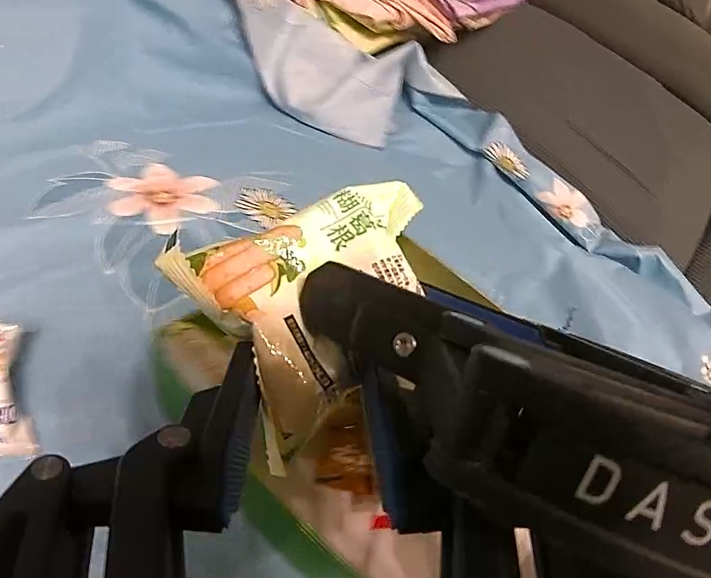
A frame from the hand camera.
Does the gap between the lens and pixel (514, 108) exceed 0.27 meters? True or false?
true

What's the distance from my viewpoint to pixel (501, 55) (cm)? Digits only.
67.2

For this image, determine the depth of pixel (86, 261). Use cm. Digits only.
29.0

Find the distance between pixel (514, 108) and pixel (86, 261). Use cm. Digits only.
67.1

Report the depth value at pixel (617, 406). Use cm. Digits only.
3.8

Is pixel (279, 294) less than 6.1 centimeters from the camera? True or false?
false

